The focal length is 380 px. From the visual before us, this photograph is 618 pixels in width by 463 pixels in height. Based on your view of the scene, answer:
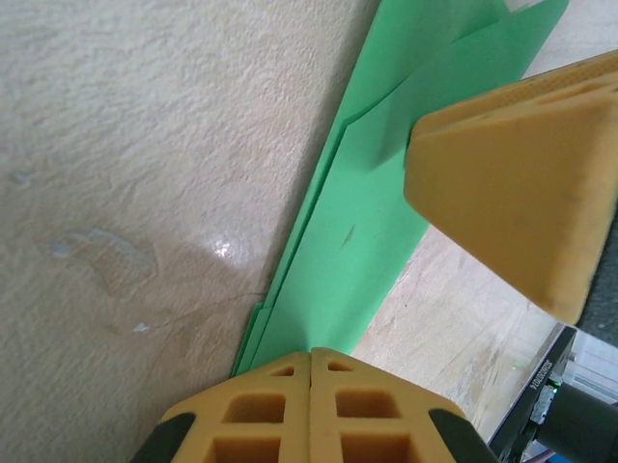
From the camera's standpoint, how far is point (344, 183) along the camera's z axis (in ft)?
0.275

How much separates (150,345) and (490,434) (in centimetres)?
32.1

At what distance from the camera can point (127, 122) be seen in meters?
0.051

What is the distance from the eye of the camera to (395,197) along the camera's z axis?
0.324 feet

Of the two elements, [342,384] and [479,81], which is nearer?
[342,384]

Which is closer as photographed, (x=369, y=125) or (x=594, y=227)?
(x=594, y=227)

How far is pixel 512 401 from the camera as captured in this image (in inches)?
12.57

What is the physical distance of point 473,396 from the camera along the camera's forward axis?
223mm

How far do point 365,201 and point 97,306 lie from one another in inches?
2.39

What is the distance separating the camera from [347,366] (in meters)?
0.081

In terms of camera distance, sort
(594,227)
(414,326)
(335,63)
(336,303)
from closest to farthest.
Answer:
(594,227) < (335,63) < (336,303) < (414,326)

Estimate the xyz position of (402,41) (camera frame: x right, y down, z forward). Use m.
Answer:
(0.022, -0.042, 0.083)

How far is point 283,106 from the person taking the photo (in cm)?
6.8

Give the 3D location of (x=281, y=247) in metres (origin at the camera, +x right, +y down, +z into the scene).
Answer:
(-0.005, 0.004, 0.078)

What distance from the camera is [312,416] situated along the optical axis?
62 millimetres

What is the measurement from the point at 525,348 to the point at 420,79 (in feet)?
0.920

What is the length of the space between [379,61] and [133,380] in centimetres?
7.8

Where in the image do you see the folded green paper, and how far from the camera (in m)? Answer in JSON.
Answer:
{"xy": [357, 241], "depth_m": 0.094}
